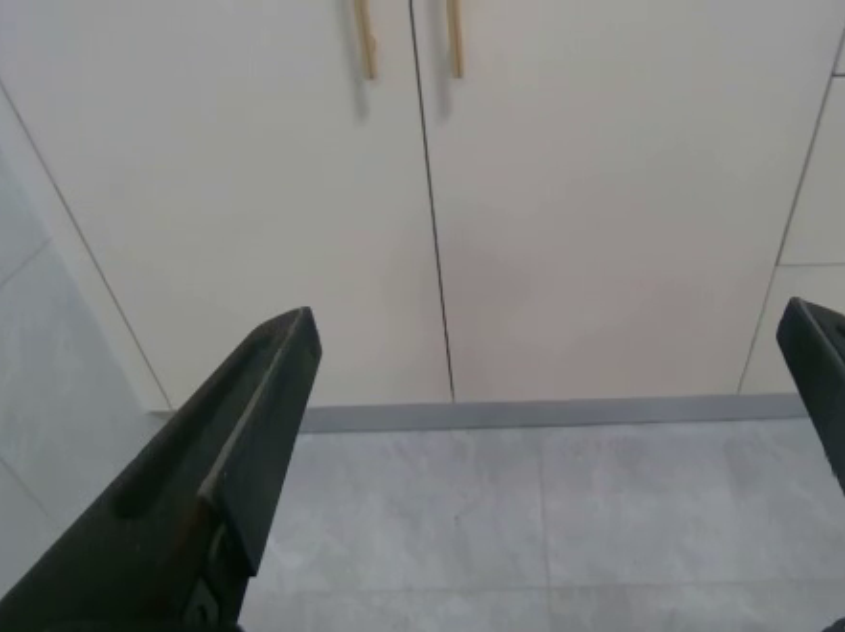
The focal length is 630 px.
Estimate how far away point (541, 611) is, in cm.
78.2
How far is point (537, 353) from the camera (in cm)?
84.5
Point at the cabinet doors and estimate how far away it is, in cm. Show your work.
Location: (441, 173)
Edge pixels: (433, 200), (792, 200)
Span in pixels = 792 - 433 = 359 px
Physical span ≈ 40.2 cm
Distance from the camera = focal length × physical span / span in pixels = 630 × 40.2 / 359 = 70.5 cm
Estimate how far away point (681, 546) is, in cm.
84.6
